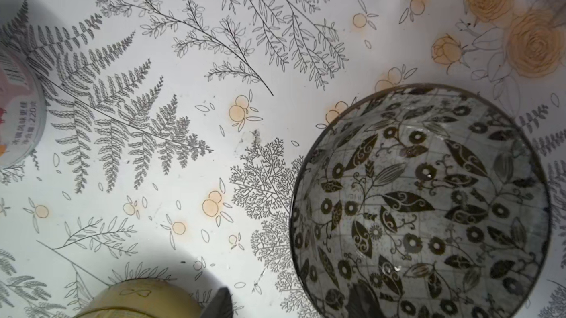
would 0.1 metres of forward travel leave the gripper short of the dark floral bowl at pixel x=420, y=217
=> no
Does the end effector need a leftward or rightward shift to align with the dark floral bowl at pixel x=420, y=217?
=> right
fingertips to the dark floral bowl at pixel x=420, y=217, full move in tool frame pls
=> right by 0.080 metres, down by 0.021 metres, forward by 0.068 metres
